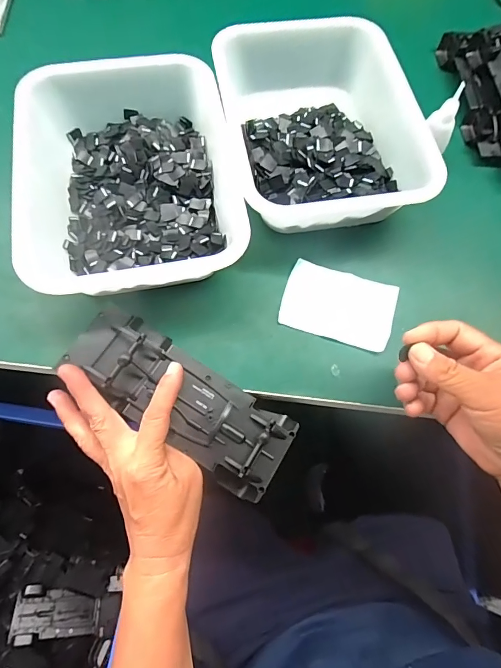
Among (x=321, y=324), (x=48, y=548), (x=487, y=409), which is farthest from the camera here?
(x=48, y=548)

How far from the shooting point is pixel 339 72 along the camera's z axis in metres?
0.440

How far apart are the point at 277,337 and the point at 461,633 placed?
0.963ft

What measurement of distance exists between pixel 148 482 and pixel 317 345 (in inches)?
7.02

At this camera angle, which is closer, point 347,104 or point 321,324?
point 321,324

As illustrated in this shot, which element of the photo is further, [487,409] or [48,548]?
[48,548]

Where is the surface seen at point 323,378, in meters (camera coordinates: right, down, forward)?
(0.065, 0.039, 0.337)

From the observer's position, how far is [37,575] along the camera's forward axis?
670 mm

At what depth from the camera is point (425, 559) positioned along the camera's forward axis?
404 mm

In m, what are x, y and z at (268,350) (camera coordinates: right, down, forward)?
(0.016, 0.015, 0.344)

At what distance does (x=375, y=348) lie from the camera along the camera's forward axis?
0.343 meters

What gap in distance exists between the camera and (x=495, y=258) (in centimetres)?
38.7

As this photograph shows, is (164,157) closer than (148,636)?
No

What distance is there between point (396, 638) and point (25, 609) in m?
0.632

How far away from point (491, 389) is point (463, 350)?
3.8 centimetres

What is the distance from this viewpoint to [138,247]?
357mm

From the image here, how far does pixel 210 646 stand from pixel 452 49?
713 millimetres

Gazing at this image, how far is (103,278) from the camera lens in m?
0.339

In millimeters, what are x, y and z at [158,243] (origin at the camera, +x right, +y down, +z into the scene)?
(-88, -87, 367)

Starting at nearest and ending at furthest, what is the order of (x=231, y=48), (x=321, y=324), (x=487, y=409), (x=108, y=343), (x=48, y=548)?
(x=487, y=409) < (x=108, y=343) < (x=321, y=324) < (x=231, y=48) < (x=48, y=548)

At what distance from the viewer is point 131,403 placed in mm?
303

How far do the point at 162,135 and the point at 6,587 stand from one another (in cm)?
75.9

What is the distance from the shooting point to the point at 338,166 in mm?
392
